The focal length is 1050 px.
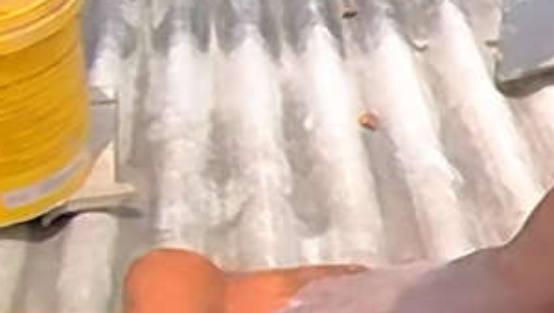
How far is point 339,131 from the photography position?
39.10 inches

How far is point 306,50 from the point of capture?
1.10 m

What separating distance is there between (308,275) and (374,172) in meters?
0.19

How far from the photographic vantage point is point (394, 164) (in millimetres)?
955

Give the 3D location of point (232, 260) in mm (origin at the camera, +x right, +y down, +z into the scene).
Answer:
(-36, 85, 859)

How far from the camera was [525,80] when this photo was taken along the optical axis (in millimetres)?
1026

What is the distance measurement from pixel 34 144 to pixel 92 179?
0.09 m

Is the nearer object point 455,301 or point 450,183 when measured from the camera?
point 455,301

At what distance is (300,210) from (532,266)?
36.8cm

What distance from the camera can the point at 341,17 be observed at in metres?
1.15

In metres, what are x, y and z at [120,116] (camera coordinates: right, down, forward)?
(-0.146, -0.037, 0.983)

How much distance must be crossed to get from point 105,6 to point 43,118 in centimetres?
36.4

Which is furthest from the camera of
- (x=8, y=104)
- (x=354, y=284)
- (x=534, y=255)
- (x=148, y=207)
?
(x=148, y=207)

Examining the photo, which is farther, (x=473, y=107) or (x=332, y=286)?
(x=473, y=107)

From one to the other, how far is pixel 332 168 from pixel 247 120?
99 mm

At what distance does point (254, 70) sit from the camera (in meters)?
1.08

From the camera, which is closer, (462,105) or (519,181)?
(519,181)

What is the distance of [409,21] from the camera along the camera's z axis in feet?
3.77

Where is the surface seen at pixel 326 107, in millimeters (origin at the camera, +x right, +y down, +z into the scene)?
(49, -48, 1025)

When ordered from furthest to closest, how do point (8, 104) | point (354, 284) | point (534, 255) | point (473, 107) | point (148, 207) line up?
point (473, 107)
point (148, 207)
point (8, 104)
point (354, 284)
point (534, 255)

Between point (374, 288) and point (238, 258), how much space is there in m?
0.27

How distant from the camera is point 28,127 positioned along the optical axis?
81.3cm

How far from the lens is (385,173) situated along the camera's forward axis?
94.9 cm
